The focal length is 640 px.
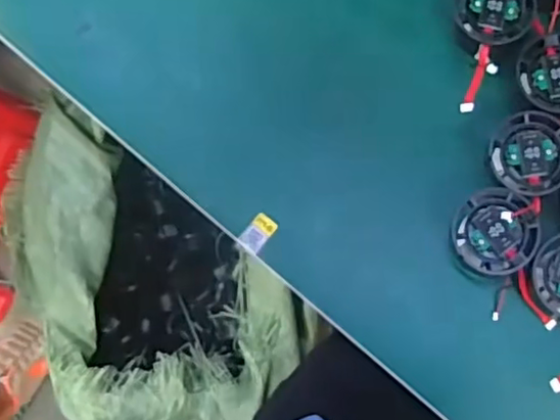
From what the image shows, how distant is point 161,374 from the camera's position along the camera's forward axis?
0.906 m

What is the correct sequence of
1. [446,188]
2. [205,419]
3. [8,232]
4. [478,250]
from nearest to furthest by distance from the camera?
1. [478,250]
2. [446,188]
3. [205,419]
4. [8,232]

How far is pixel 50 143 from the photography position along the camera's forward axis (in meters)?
0.920

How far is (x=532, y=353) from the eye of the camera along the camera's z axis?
0.389m

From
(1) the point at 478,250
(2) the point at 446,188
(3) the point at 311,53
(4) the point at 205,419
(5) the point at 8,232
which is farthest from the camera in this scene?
(5) the point at 8,232

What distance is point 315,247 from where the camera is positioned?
1.504 ft

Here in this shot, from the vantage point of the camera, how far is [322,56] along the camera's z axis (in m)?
0.468

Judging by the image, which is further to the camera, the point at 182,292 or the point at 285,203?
the point at 182,292

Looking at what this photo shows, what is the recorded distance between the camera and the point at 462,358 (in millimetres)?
408

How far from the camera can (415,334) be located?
1.404ft

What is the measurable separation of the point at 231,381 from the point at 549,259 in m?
0.589

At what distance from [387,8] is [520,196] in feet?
0.571

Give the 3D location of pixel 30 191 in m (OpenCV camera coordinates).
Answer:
(-0.328, -0.023, 0.954)

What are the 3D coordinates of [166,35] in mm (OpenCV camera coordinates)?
(-79, -127, 502)

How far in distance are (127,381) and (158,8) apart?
572 mm

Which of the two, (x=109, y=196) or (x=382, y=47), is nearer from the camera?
(x=382, y=47)

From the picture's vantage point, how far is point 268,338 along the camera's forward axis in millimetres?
843

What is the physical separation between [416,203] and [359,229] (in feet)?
0.146

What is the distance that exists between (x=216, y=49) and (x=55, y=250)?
524 mm

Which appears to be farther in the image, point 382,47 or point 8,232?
point 8,232

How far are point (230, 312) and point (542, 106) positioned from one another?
0.595 meters

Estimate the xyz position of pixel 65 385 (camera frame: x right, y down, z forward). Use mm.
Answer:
(-272, 231, 900)

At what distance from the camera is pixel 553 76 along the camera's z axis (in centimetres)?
39.0
